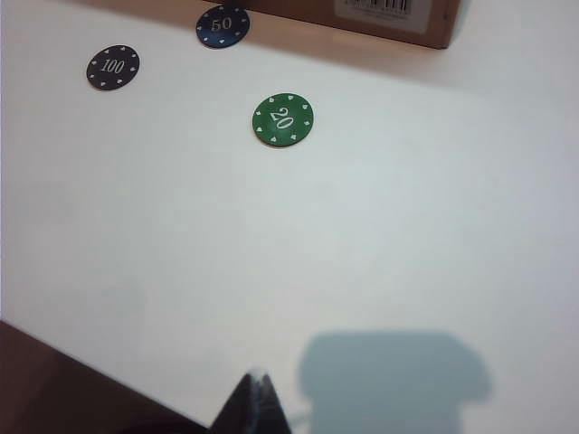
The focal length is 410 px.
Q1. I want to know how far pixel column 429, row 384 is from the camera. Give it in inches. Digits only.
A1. 7.6

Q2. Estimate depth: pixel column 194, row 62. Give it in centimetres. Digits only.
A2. 28.7

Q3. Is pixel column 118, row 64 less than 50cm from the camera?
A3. Yes.

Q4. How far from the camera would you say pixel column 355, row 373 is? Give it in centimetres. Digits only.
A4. 19.9

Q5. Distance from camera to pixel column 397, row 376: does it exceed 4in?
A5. Yes.

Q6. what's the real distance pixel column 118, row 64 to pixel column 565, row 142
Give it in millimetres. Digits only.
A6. 292

